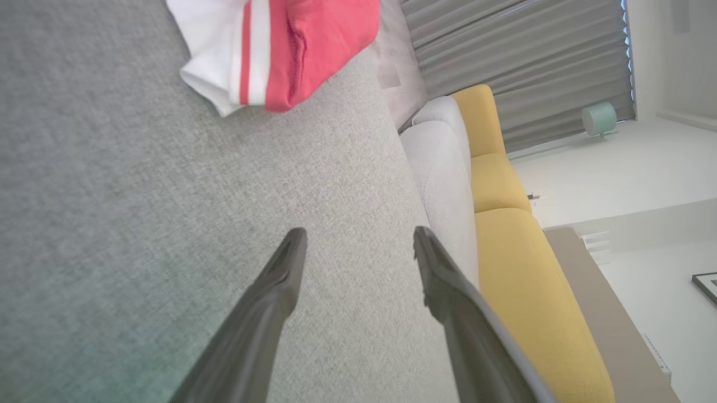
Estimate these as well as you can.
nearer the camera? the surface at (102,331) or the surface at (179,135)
The surface at (102,331).
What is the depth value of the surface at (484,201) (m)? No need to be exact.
1.76 m.
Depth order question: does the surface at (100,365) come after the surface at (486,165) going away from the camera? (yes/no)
No.
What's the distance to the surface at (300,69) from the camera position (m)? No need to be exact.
0.12 m.
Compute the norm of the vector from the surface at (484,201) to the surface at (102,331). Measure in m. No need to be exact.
1.90 m.
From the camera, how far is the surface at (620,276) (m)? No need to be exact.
1.56 m.
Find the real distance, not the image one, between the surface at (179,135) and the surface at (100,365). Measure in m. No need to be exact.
0.08 m.
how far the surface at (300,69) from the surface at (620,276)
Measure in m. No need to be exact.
2.18 m.
